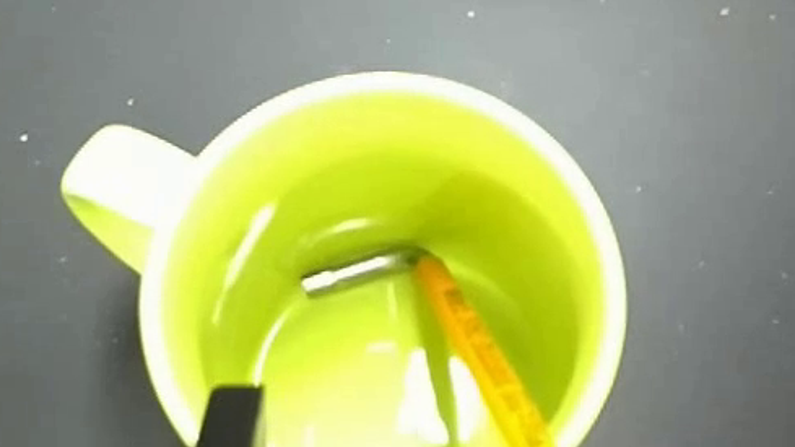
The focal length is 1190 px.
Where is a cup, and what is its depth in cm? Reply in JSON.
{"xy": [384, 160], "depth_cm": 24.8}
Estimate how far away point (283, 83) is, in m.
0.33
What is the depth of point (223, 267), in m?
0.25
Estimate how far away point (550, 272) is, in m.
0.24
